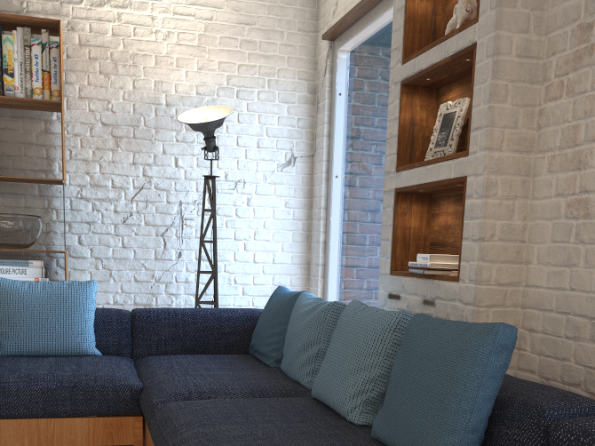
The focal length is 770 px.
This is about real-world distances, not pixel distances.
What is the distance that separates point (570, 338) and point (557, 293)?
0.55 ft

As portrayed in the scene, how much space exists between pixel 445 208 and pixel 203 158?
7.41 feet

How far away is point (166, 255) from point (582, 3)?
10.6 ft

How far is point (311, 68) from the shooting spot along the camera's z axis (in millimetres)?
5443

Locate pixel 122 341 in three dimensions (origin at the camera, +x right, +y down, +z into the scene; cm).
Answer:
(-92, 62, 408)

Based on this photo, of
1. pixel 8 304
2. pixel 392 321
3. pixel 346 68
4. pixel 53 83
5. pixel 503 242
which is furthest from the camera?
pixel 346 68

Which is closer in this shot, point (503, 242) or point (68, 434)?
point (503, 242)

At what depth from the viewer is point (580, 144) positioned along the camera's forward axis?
249 centimetres

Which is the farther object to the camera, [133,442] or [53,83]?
[53,83]

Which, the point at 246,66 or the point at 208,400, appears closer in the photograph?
the point at 208,400

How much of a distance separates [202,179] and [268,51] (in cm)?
92

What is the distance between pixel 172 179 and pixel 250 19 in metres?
1.13

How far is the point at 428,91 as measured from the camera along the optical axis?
139 inches

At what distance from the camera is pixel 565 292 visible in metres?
2.47

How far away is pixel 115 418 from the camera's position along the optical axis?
3.30 meters

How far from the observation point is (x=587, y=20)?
253cm

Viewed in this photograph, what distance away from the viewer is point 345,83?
5.15 meters

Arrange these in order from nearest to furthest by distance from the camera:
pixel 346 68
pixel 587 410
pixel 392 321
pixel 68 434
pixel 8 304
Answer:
pixel 587 410 < pixel 392 321 < pixel 68 434 < pixel 8 304 < pixel 346 68

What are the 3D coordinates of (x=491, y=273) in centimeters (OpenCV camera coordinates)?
(67, 17, 270)

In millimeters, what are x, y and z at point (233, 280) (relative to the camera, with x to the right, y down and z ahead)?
(-434, 383, 5269)

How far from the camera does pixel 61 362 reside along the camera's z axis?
366 cm

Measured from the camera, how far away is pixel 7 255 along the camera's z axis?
4.91 m

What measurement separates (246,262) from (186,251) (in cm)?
40
